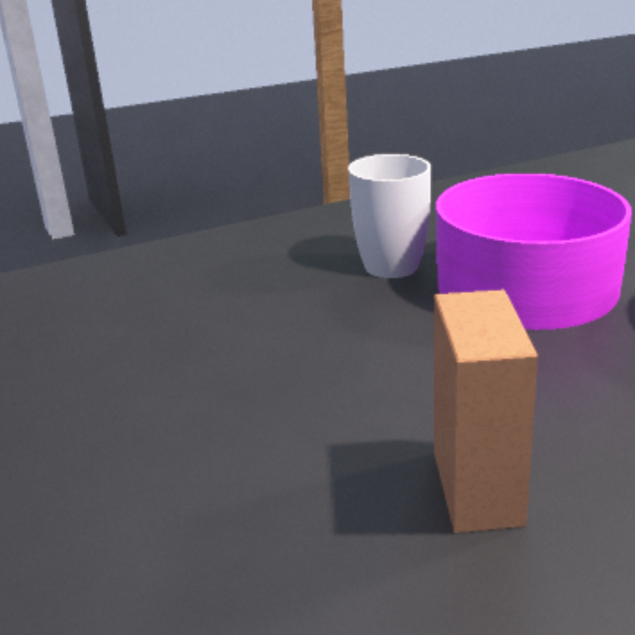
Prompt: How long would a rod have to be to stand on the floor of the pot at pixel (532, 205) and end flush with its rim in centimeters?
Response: 5.1 centimetres.

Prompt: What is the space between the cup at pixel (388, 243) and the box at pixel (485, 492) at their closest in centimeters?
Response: 18.4 centimetres.

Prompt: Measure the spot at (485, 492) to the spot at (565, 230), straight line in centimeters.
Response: 28.9 centimetres.

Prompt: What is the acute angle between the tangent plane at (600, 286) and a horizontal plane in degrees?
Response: 88°.

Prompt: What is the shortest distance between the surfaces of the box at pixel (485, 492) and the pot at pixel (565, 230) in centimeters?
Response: 11.7 centimetres.

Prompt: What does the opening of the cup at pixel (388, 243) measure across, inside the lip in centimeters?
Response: 5.0 centimetres.

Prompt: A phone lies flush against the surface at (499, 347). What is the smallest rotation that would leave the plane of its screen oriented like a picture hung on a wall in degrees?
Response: 89°.

